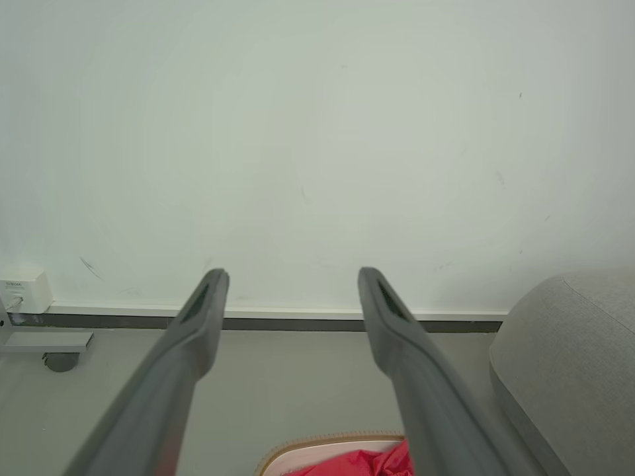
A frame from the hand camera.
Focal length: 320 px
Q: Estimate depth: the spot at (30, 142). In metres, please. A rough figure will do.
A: approx. 0.55 metres
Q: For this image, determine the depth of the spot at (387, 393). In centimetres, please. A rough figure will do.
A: approx. 70 centimetres
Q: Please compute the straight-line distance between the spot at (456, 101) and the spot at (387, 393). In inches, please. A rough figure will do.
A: approx. 24 inches
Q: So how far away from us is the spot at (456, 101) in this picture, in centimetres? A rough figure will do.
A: approx. 65 centimetres
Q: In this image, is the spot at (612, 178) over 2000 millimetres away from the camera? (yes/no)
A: no
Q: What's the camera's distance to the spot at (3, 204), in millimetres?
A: approx. 582 millimetres
